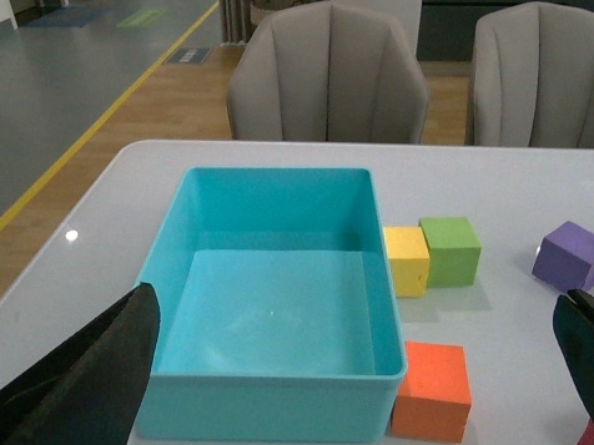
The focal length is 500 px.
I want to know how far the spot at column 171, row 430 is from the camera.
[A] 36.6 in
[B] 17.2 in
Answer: [B] 17.2 in
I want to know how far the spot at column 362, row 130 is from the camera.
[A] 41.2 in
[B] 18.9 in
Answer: [A] 41.2 in
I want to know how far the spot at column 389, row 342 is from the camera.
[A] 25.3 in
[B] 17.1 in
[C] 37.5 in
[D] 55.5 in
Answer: [B] 17.1 in
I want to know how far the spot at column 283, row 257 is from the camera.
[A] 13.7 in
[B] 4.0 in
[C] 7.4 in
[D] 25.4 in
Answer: [D] 25.4 in
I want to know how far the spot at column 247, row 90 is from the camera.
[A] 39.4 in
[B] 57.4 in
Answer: [A] 39.4 in
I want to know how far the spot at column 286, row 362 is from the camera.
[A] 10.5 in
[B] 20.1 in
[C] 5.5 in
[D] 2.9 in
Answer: [B] 20.1 in
